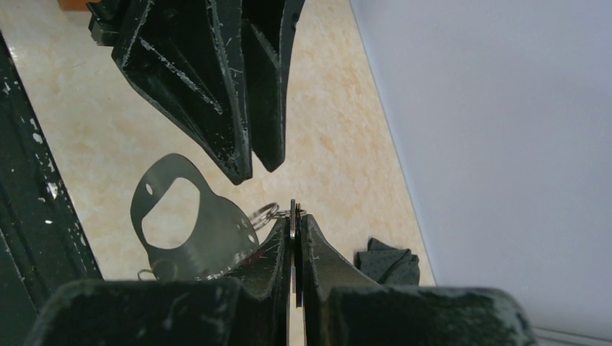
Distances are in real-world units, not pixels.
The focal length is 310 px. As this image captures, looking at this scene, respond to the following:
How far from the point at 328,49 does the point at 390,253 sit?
49.3 cm

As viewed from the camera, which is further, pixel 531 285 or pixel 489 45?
pixel 531 285

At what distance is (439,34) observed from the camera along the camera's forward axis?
719mm

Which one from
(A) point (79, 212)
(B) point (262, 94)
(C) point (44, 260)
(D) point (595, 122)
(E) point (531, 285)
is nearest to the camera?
(B) point (262, 94)

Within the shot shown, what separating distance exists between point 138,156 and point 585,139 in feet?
2.591

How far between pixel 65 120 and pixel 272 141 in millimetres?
334

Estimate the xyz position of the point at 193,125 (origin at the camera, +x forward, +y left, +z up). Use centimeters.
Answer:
(15.8, 5.7, 2.5)

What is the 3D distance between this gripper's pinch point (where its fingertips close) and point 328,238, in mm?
494

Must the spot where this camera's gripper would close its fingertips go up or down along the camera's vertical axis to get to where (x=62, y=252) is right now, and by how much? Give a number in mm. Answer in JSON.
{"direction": "down", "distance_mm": 67}

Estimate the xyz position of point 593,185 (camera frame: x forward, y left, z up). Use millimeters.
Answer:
(608, -567, -21)

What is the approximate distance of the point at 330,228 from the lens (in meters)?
0.633

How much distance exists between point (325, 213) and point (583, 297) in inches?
23.57

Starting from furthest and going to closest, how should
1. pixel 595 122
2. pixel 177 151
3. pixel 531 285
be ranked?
1. pixel 531 285
2. pixel 595 122
3. pixel 177 151

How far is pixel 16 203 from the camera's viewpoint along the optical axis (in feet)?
1.074

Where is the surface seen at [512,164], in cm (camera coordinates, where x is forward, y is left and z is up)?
(69.4, -46.4, 2.3)

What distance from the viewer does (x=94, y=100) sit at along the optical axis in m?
0.392

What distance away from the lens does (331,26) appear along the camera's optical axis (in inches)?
29.28

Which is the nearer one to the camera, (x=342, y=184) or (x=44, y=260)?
(x=44, y=260)

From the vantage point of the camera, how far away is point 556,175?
0.645 m

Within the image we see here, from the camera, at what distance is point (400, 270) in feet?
2.348

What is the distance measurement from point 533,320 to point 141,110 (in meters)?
0.964

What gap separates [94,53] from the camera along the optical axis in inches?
15.71

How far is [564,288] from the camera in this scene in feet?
2.279

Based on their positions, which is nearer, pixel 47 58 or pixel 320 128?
pixel 47 58

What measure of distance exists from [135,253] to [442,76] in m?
0.726

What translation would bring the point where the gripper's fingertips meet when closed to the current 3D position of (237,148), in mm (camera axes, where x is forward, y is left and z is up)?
(0, 29, 33)

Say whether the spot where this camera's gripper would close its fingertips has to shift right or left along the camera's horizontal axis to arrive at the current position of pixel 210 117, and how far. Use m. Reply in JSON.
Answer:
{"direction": "left", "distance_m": 0.042}
